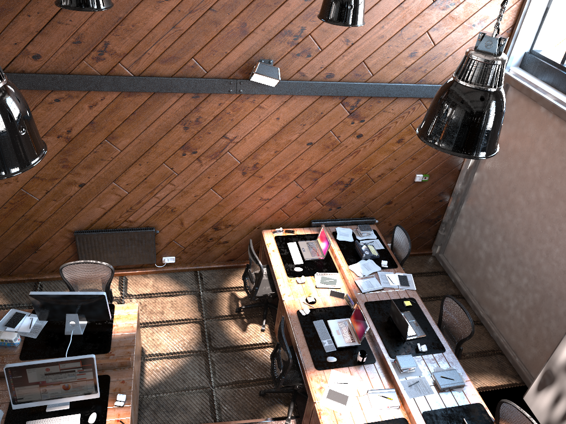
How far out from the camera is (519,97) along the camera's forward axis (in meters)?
6.13

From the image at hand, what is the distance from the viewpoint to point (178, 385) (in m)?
5.59

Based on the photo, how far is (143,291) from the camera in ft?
22.0

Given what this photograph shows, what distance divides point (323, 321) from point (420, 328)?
1.14m

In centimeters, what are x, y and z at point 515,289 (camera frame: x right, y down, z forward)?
(301, 101, 635)

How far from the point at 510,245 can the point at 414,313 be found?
1673mm

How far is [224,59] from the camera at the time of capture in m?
5.48

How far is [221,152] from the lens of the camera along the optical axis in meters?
6.16

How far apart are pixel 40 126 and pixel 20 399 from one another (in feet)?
9.48

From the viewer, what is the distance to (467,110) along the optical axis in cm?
242

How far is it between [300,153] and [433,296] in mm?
2974

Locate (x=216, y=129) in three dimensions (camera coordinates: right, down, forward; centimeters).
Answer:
(-80, -101, 596)

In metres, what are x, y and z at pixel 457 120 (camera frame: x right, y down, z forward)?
(0.88, -0.46, 2.45)

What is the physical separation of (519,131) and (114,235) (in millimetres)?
5363

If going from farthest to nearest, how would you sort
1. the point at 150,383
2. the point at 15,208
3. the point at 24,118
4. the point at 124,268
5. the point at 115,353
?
1. the point at 124,268
2. the point at 15,208
3. the point at 150,383
4. the point at 115,353
5. the point at 24,118

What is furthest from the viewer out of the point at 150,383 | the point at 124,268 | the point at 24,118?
the point at 124,268

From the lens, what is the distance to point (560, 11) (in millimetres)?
6040

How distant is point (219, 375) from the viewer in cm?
575

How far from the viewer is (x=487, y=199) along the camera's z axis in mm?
6807

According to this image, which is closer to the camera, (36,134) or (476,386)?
(36,134)

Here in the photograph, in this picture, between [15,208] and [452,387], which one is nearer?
[452,387]

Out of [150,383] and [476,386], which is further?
[476,386]

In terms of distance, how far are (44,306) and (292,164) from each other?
3.37 meters
